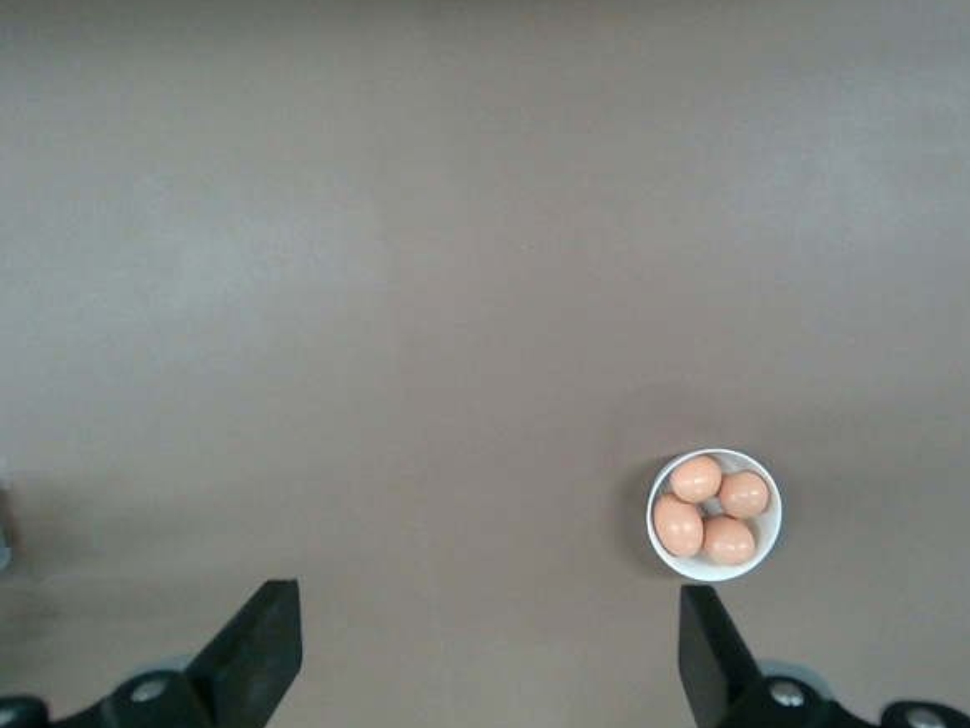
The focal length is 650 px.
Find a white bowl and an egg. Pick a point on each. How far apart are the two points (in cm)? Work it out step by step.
White bowl: at (698, 568), depth: about 56.4 cm
Egg: at (676, 520), depth: about 56.1 cm
Gap across the image: about 4.8 cm
Depth gap = 56.4 - 56.1 = 0.3 cm
Distance = sqrt(gap across the image^2 + depth gap^2) = sqrt(4.8^2 + 0.3^2) = 4.8 cm
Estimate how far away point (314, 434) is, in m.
0.595
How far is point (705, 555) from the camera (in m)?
0.569
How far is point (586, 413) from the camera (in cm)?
59.6
